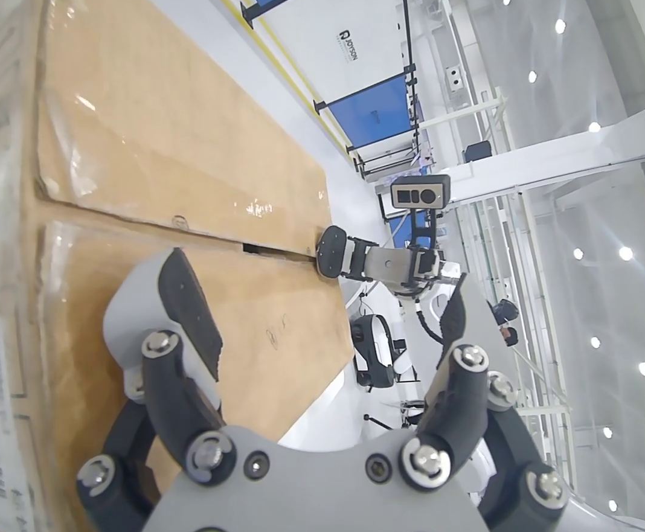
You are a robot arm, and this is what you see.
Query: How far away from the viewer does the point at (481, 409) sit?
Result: 2.8 inches
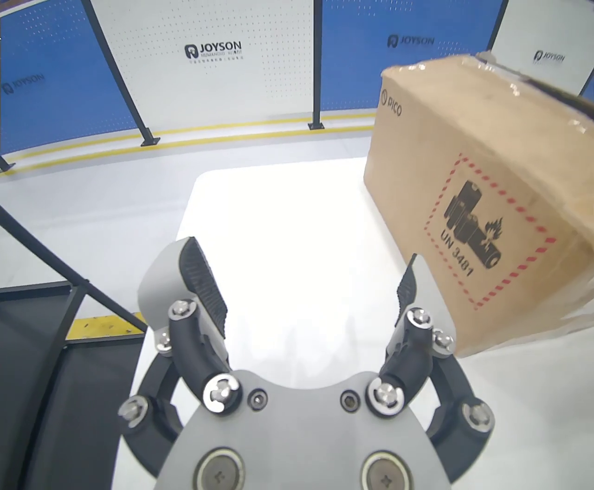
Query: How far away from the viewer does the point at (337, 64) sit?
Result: 67.3 inches
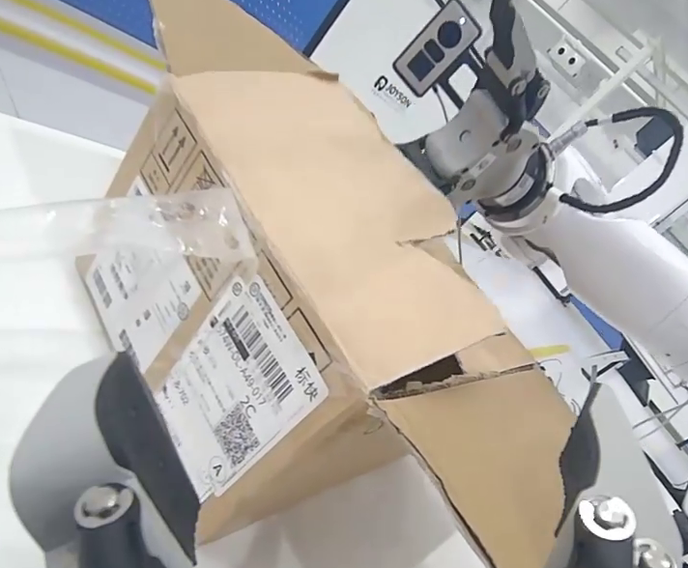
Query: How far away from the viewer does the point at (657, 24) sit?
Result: 300.0 inches
